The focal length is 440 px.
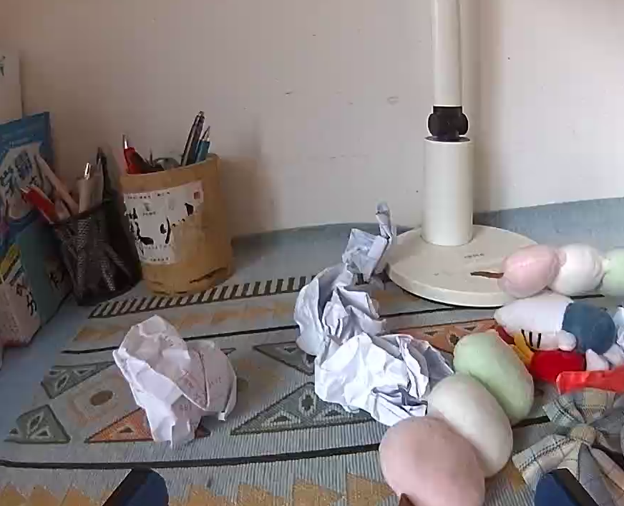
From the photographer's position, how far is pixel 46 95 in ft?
1.382

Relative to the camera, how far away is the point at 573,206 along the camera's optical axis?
46.9 cm

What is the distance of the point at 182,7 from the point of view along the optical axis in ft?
1.307

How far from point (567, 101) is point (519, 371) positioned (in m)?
0.379

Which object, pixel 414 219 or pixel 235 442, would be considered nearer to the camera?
pixel 235 442

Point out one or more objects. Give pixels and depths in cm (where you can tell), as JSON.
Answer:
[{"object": "paper pen pot", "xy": [177, 224], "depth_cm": 38.4}, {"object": "blue ear", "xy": [592, 326], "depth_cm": 22.9}, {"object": "white desk lamp", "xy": [449, 181], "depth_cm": 38.7}, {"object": "mesh pen cup", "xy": [95, 253]}]

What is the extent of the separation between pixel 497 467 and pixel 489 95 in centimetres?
39.2

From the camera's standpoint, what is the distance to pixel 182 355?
0.222m

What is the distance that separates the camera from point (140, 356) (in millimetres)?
213

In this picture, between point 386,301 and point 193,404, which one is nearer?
point 193,404

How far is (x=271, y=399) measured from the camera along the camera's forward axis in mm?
258

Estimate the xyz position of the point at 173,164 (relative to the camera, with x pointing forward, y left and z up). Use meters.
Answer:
(0.406, 0.133, 0.089)

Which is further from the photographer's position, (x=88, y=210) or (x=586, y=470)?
(x=88, y=210)

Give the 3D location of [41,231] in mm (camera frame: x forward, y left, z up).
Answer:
(413, 291, 37)

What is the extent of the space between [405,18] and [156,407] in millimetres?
415

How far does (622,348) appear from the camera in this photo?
0.765 ft

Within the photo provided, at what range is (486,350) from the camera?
20.7 centimetres

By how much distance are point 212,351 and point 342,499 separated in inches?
4.27
